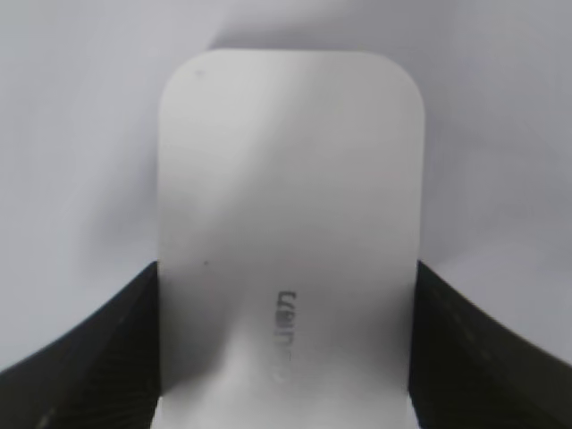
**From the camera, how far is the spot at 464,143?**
5.4 inches

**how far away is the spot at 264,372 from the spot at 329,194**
1.8 inches

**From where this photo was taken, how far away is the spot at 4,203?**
5.4 inches

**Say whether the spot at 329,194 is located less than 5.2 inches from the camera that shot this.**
Yes

